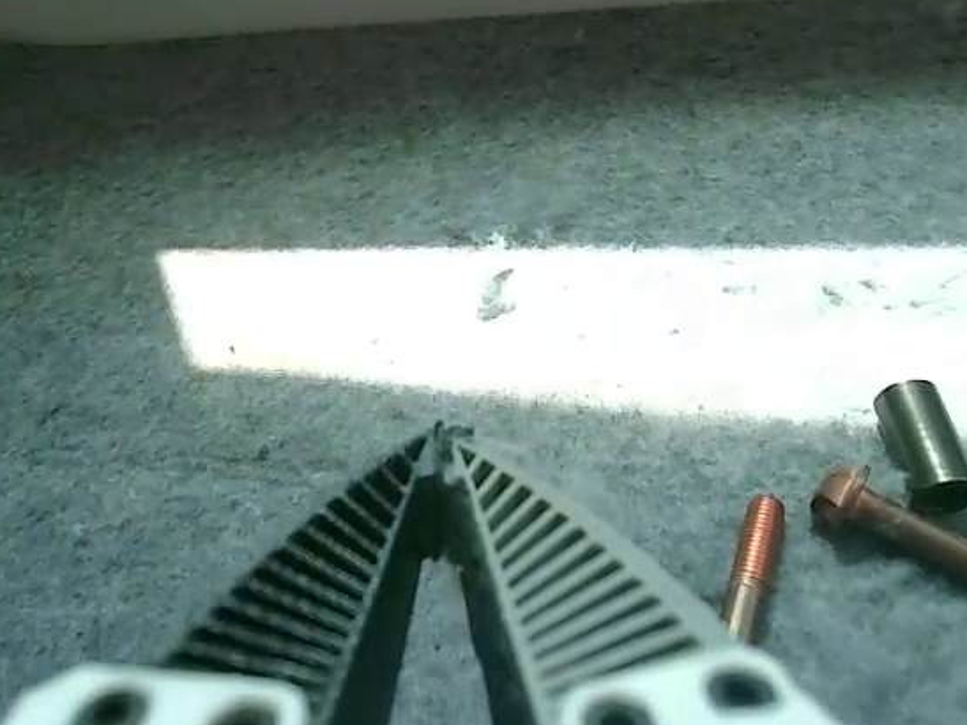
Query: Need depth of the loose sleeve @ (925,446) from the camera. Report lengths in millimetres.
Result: The depth is 217 mm.
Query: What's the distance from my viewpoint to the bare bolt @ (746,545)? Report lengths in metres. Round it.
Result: That's 0.21 m.
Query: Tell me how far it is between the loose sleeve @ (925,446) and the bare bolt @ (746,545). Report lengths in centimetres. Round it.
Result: Roughly 6 cm.
